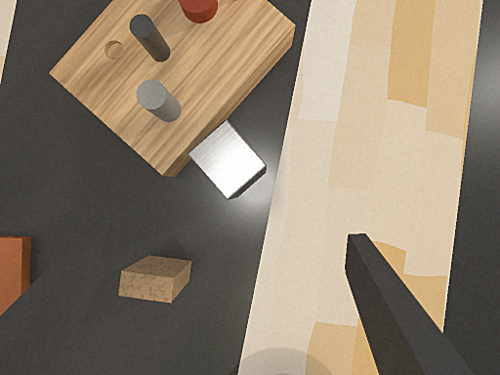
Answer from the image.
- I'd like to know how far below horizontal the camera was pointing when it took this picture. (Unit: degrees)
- 88°.
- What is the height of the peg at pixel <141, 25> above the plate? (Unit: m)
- 0.045 metres.
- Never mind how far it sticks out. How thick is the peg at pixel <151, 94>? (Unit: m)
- 0.017 metres.
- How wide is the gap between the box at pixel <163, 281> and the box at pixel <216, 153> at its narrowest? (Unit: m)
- 0.061 metres.
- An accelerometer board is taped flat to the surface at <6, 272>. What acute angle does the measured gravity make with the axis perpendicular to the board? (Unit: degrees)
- 0°.
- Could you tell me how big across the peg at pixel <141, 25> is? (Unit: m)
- 0.014 metres.
